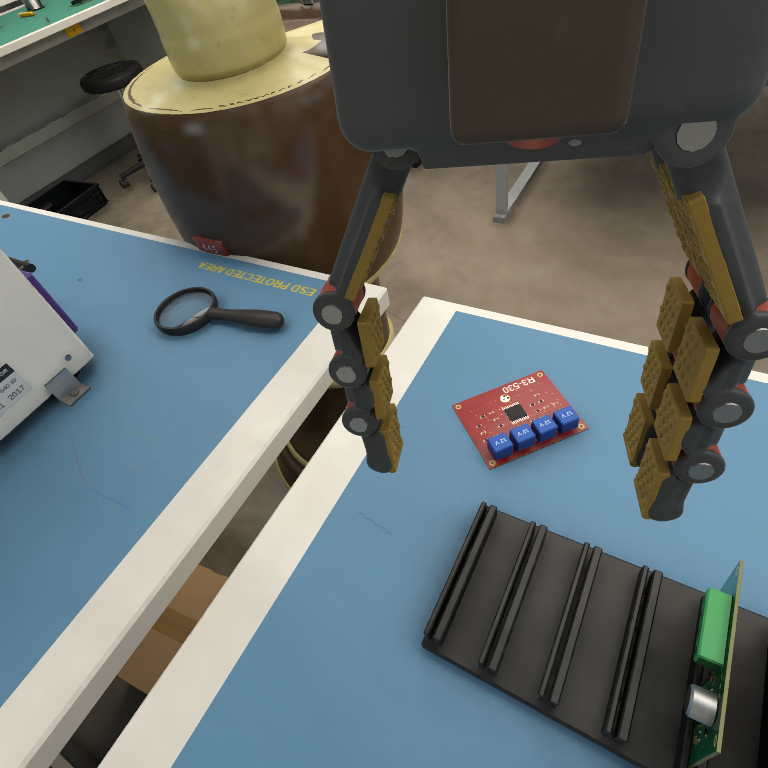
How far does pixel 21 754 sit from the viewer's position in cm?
35.9

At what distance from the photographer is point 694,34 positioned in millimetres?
94

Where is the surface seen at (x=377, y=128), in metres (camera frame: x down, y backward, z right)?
(-0.060, -0.116, -0.002)

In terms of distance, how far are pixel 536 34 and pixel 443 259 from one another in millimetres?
2018

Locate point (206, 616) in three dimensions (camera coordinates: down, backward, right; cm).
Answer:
(18.7, -40.2, -14.3)

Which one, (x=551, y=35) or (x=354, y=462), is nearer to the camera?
(x=551, y=35)

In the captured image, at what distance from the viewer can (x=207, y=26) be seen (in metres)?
0.591

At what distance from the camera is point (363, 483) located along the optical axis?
45.6 cm

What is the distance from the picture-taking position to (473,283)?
1912 mm

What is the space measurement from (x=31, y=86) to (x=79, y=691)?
11.427 feet

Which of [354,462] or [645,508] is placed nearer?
[645,508]

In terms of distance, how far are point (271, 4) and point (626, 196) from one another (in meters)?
1.919

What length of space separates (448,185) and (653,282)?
3.562 ft

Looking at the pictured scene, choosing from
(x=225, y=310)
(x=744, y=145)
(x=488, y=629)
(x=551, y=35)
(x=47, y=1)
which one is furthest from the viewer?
(x=47, y=1)

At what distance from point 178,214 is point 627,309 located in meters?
1.487

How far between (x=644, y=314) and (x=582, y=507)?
4.873 ft

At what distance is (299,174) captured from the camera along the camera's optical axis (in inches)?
25.58

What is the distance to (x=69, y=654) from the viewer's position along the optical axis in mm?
400

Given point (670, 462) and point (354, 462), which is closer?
point (670, 462)

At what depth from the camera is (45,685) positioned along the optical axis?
387 mm

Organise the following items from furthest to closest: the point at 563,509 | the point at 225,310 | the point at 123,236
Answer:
the point at 123,236 > the point at 225,310 > the point at 563,509

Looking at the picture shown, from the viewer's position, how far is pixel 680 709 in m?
0.309

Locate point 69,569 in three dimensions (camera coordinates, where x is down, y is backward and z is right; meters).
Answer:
(0.167, -0.448, -0.283)
